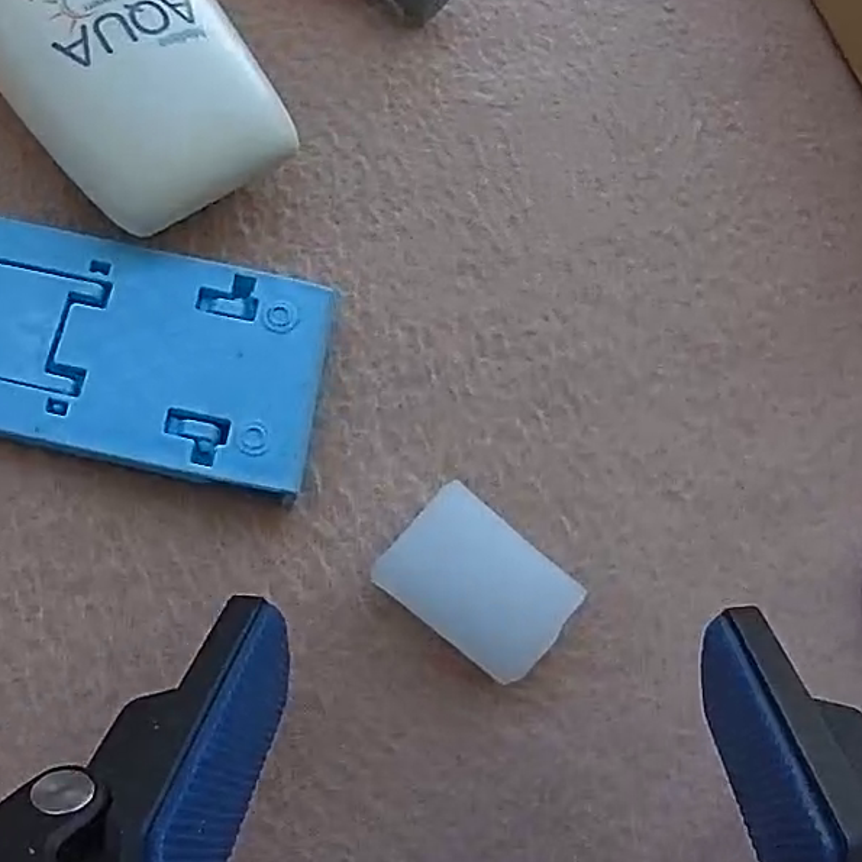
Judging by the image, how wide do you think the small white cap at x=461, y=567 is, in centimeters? around 2.0 centimeters
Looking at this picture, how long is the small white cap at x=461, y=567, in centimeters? around 2.9 centimeters
